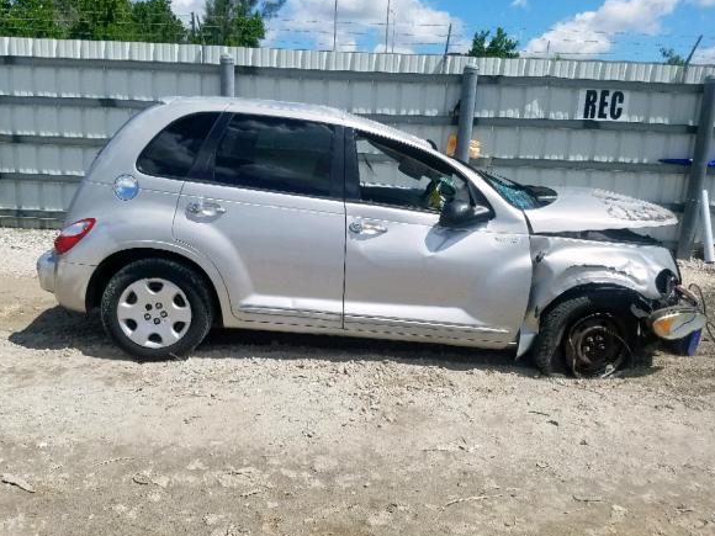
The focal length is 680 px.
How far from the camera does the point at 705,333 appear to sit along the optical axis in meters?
5.88

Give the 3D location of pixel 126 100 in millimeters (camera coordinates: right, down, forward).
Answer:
(-3014, -2186, 8742)

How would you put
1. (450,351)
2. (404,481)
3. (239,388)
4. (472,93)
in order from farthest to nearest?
(472,93)
(450,351)
(239,388)
(404,481)

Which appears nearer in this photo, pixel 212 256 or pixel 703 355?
pixel 212 256

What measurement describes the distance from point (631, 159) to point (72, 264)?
703 centimetres

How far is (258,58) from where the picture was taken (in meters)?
8.58

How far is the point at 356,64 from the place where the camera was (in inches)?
337

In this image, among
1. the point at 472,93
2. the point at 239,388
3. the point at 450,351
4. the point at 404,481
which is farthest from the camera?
the point at 472,93

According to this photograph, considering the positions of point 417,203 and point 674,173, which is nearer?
point 417,203

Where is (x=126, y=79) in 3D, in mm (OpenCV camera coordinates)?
(-3006, -2453, 8714)

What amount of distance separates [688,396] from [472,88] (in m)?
5.00

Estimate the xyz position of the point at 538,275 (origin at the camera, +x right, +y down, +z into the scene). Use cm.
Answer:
(121, 5, 454)

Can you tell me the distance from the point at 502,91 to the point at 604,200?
3.91 metres

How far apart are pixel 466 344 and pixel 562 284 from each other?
760 mm

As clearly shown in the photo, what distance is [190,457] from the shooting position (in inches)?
139

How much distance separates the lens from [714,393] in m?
4.62

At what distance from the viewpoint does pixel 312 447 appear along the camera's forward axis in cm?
368

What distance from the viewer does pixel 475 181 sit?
4.62 m

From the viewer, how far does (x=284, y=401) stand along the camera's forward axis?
418cm

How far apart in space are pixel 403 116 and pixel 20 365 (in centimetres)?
563

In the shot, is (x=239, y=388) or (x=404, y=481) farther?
(x=239, y=388)

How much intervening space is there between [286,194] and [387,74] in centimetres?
459

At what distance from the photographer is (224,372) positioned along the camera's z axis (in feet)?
14.9
